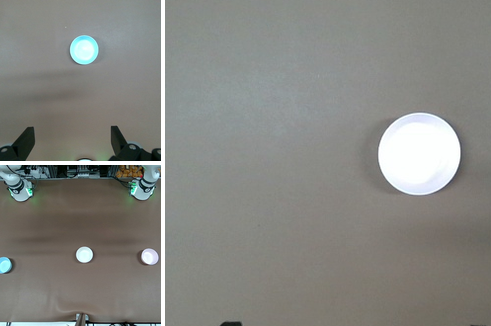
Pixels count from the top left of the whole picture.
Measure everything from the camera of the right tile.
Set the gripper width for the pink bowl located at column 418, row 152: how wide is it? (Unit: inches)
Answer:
4.9 inches
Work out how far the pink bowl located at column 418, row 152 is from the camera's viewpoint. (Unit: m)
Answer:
0.599 metres
